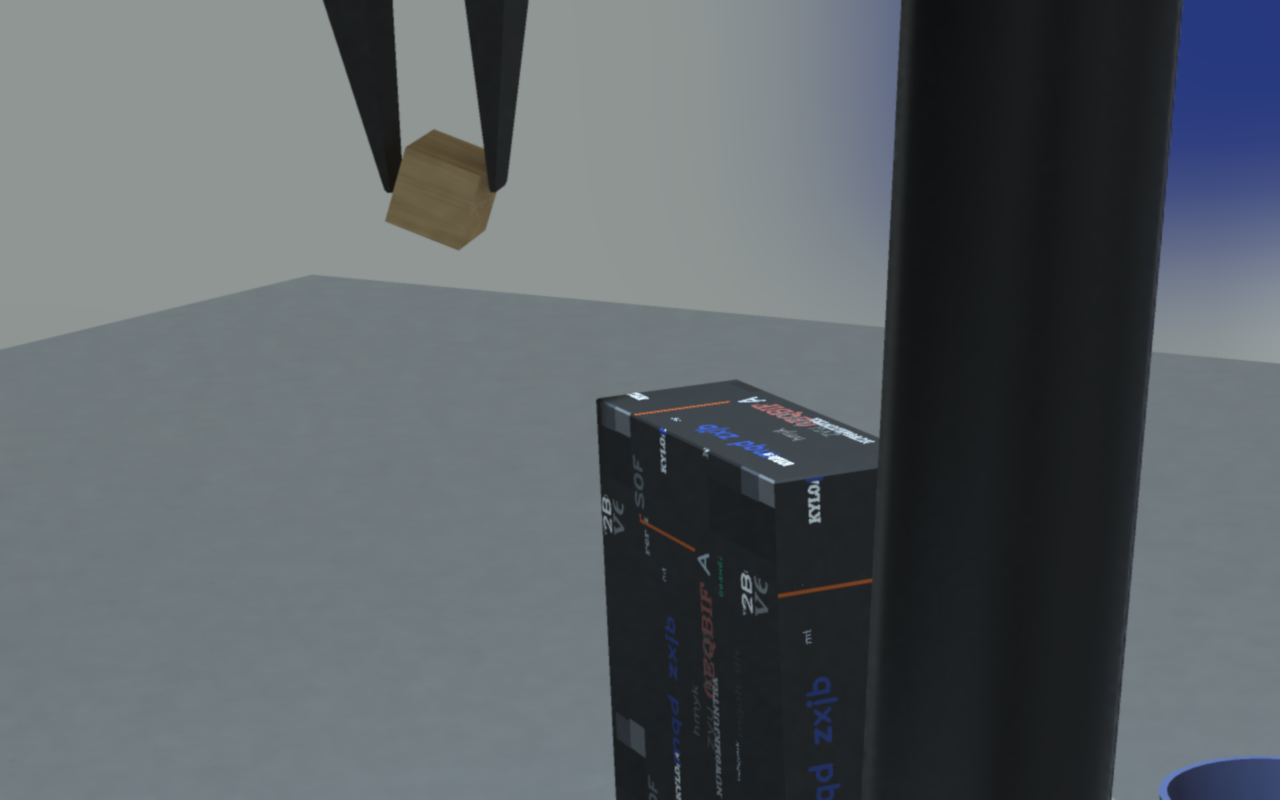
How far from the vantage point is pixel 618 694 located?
1.22 m

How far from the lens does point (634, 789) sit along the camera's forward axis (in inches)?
47.69

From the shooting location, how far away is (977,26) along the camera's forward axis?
56.2 centimetres

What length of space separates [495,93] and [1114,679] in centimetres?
52.9

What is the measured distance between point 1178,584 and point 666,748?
3.27 m

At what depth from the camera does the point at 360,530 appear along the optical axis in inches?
191.80

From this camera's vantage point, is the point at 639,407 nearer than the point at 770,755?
No

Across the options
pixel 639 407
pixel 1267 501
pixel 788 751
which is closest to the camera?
pixel 788 751

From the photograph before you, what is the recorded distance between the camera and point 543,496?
5.04m

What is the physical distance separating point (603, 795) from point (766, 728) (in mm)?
2521

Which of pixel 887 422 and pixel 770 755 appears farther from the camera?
pixel 770 755

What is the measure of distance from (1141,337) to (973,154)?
2.22 inches

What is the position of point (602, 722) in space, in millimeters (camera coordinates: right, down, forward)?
(-49, 423, 3843)

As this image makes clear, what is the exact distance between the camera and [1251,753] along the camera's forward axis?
3614mm

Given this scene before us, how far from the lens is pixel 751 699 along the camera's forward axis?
1.09m

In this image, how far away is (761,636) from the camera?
1.07 meters

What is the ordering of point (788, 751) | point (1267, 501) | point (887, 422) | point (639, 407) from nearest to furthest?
1. point (887, 422)
2. point (788, 751)
3. point (639, 407)
4. point (1267, 501)

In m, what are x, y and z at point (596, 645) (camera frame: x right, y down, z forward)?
(-0.062, 0.350, 4.179)

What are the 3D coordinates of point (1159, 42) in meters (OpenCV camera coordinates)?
(0.101, -0.069, 0.569)

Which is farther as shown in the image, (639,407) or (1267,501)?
(1267,501)

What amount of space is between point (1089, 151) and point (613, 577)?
0.65 meters

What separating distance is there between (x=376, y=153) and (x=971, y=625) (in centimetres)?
56.2

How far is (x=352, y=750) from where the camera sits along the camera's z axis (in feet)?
12.40
